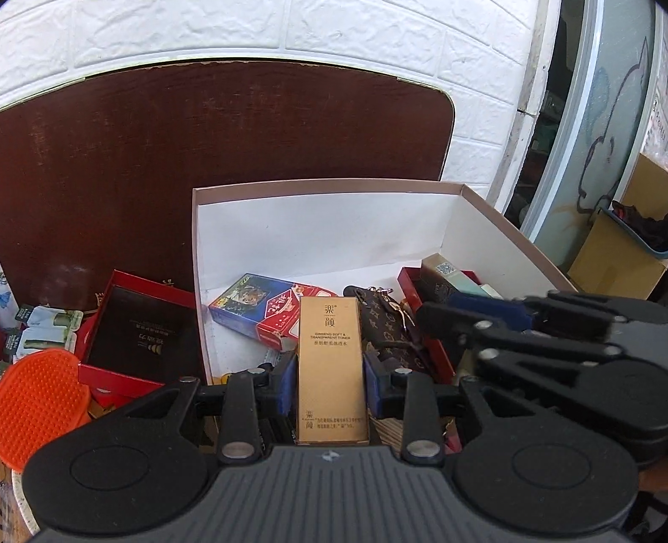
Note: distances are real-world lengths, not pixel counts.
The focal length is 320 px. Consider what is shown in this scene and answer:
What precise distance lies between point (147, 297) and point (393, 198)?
26.8cm

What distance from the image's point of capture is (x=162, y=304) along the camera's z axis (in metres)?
0.269

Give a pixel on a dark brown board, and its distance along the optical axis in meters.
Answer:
[207, 144], 0.227 meters

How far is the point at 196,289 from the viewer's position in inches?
6.16

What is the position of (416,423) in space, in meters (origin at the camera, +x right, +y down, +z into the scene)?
(0.020, 0.037, 0.069)

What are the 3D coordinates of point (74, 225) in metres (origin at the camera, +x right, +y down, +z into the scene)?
(-0.227, -0.043, 0.205)

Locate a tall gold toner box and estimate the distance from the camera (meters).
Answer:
(331, 367), 0.134 meters

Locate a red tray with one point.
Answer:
(440, 360)

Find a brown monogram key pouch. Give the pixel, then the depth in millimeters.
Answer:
(384, 329), 265 millimeters

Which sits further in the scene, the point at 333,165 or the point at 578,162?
the point at 578,162

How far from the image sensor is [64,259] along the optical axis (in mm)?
214

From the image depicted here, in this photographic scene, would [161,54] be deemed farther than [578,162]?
No

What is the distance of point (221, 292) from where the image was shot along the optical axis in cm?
30.6

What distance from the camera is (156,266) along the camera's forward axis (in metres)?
0.269

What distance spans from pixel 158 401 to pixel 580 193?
39.36 inches

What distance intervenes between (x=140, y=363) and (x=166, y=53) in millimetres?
253

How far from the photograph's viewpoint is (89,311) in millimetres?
254

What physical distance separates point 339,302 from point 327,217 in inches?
6.40

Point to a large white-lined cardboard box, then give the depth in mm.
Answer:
[326, 232], 317 mm

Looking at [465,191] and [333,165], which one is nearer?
[333,165]

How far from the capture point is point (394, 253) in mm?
378

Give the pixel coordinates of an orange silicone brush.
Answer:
(38,398)

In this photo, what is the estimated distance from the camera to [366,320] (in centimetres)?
26.3
